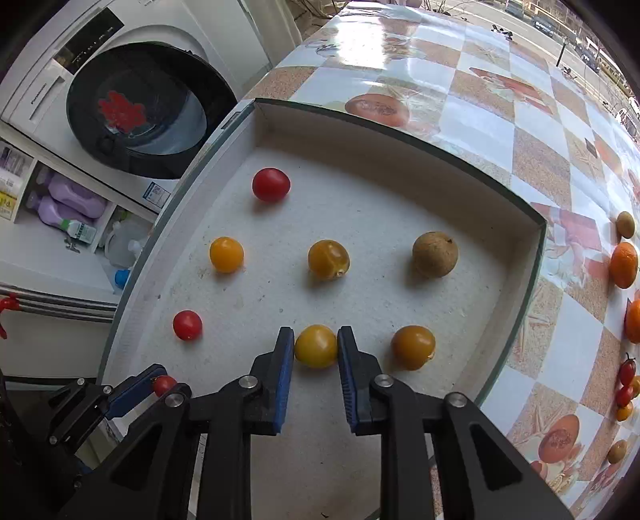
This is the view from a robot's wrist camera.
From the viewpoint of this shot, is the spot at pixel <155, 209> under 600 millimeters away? No.
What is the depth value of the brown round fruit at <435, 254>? Estimated at 108 millimeters.
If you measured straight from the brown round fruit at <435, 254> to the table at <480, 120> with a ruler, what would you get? About 144 millimeters, straight-line.
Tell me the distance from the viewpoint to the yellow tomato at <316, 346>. I'd estimate 109 millimeters.
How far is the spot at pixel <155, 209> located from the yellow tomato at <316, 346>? Estimated: 916 millimeters.
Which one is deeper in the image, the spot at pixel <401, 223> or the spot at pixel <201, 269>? I think the spot at pixel <201, 269>.
